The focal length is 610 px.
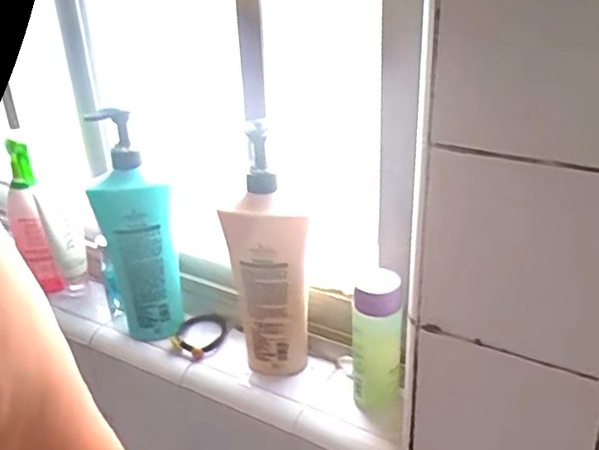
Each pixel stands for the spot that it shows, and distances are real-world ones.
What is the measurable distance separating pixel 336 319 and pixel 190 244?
0.213 metres

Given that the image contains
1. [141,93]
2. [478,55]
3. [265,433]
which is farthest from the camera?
[141,93]

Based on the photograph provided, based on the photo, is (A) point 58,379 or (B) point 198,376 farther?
(B) point 198,376

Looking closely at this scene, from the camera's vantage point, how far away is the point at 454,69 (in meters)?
0.480

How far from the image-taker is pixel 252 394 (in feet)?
2.171

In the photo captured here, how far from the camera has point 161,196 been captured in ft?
2.171

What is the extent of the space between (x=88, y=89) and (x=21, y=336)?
543 mm

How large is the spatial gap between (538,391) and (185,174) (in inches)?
17.81

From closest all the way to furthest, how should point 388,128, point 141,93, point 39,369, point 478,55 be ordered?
point 39,369 → point 478,55 → point 388,128 → point 141,93

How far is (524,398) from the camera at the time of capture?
46.4 centimetres

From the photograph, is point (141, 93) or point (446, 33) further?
point (141, 93)

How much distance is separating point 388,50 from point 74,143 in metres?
0.483

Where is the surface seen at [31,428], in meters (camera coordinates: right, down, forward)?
(-0.125, 0.095, 0.287)

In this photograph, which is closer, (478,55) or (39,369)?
(39,369)

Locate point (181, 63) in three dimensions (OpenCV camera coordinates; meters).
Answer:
(-0.128, -0.176, 0.668)

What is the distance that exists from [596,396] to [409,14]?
0.997 feet

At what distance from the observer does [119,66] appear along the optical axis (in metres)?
0.721

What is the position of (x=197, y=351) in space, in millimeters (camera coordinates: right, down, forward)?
(-119, 148, 716)

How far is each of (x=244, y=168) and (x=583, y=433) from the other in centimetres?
40.8

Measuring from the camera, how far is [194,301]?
0.775 meters

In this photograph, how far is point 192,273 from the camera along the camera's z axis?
2.501 feet

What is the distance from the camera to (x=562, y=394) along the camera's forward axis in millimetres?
446

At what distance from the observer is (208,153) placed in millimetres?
695
